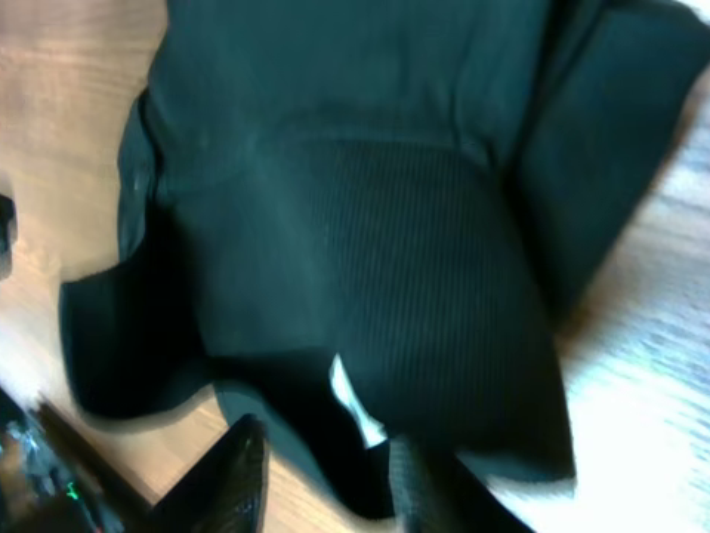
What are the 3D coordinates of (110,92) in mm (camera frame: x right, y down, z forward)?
(-143, -101, 270)

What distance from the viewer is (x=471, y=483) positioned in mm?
66

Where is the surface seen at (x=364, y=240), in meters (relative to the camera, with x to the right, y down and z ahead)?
(0.002, -0.007, 0.133)

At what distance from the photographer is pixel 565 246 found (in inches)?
5.55

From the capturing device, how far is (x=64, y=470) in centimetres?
42.4

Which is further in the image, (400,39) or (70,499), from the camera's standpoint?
(70,499)

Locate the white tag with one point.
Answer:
(355, 403)

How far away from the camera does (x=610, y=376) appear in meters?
0.151

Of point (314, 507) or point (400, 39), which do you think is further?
point (314, 507)

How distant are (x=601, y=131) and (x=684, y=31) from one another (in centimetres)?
2.7

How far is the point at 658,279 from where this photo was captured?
0.136m

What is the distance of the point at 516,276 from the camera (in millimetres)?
126

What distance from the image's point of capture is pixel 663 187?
0.426 feet

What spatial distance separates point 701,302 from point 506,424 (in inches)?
2.51

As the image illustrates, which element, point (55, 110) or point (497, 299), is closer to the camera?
point (497, 299)

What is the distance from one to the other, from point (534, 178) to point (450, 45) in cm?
4.6

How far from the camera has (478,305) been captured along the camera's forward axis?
0.122 metres
